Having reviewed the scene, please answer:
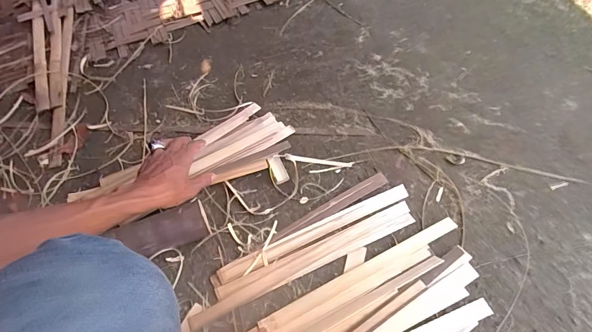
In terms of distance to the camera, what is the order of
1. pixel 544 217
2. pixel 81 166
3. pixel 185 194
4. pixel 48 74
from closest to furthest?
pixel 185 194, pixel 544 217, pixel 81 166, pixel 48 74

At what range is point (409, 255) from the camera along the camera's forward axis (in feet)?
1.905

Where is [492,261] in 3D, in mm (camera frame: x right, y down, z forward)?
(304, 148, 576)

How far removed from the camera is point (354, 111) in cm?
77.0

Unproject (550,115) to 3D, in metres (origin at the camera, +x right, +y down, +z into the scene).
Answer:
(0.496, -0.099, 0.725)

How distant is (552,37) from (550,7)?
0.352 feet

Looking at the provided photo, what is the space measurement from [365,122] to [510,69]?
34.5 centimetres

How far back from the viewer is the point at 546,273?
0.560 m

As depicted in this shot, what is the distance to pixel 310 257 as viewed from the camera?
0.596 m

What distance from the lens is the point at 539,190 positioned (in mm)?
643

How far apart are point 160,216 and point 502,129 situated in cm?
64.5

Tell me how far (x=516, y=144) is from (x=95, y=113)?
0.847m

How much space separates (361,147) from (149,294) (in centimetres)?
55.6

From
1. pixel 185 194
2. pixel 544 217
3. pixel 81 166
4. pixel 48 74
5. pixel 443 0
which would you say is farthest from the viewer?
pixel 443 0

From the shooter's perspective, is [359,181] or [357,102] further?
[357,102]

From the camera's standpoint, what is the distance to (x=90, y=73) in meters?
0.860

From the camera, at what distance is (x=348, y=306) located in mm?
540

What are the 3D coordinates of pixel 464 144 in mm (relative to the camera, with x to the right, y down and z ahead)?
(319, -41, 702)

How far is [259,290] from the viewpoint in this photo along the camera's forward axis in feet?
1.874

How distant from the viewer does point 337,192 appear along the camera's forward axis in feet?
2.174

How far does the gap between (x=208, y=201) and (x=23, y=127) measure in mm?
458

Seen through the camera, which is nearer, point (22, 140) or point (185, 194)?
point (185, 194)
